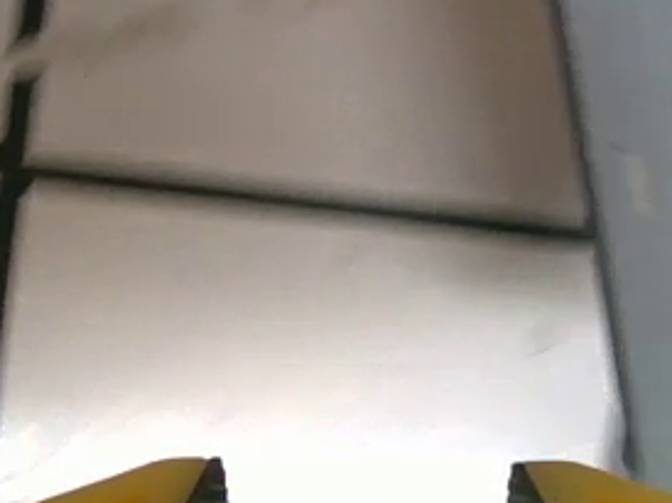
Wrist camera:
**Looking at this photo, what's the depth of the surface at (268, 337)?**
14.1 cm

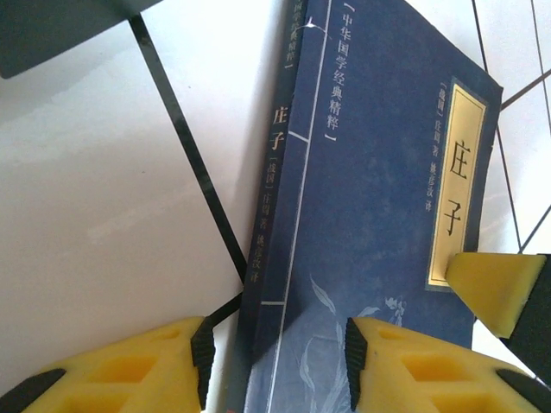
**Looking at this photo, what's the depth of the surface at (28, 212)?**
7.2 cm

